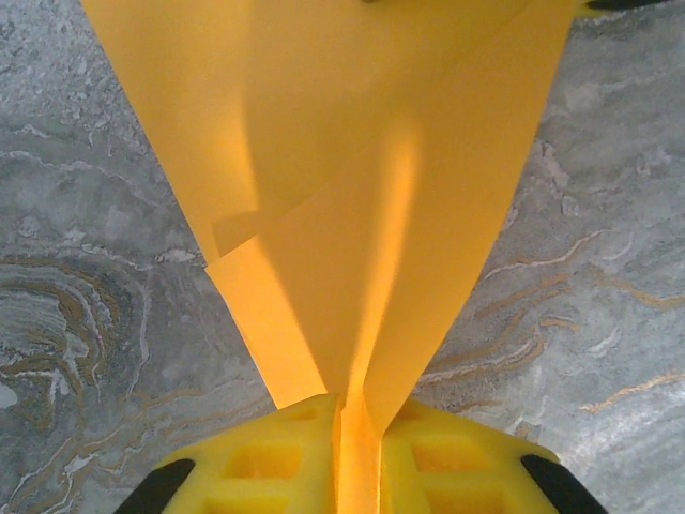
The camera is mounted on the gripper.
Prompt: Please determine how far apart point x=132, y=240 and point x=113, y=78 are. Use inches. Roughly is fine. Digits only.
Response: 2

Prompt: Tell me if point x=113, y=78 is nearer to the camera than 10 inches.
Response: Yes.

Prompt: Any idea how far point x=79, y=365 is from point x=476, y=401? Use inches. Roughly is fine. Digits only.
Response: 4

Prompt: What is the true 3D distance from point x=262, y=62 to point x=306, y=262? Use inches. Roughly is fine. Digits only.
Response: 2

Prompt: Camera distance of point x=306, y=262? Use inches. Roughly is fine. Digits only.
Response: 4

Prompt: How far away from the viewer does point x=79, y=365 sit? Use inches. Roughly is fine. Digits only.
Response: 5

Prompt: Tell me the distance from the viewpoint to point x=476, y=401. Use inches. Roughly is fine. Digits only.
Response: 4

